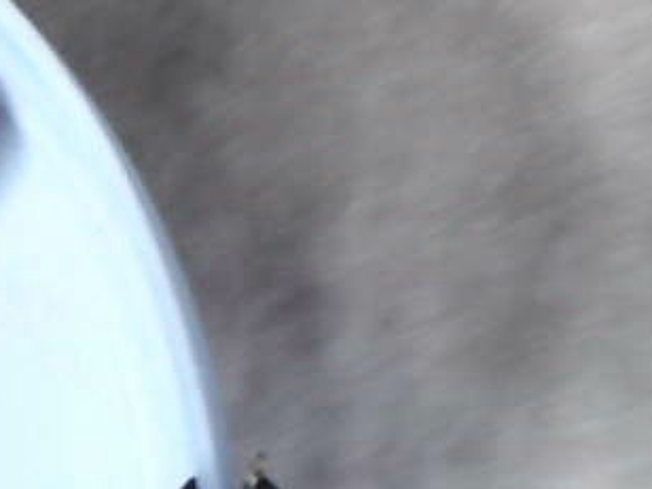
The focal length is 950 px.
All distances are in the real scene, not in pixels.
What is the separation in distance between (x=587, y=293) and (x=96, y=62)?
136 millimetres

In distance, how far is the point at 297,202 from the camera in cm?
22.0

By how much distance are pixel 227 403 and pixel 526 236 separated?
7.8 cm

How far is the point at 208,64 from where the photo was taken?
233 mm

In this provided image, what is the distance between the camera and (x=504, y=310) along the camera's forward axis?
0.20 meters

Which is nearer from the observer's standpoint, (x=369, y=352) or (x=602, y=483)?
(x=602, y=483)

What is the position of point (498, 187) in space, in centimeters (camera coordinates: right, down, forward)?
(3.5, -1.1, 20.2)

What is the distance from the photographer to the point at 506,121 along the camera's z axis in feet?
0.66

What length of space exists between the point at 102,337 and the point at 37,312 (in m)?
0.01

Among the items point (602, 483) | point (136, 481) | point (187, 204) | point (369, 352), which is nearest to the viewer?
point (136, 481)

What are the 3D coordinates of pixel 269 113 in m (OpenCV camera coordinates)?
(-0.013, -0.031, 0.225)

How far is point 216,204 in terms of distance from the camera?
0.750 feet

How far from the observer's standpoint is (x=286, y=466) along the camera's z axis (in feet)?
0.70

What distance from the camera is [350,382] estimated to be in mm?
210

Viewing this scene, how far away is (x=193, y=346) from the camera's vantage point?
0.12 metres

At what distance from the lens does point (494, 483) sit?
0.642 ft

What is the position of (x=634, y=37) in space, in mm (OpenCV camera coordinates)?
(58, -39, 194)

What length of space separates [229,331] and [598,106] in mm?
93

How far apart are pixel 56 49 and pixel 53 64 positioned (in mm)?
107

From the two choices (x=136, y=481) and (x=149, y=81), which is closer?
(x=136, y=481)

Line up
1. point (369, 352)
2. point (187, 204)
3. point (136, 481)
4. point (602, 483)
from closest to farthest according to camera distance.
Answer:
point (136, 481), point (602, 483), point (369, 352), point (187, 204)
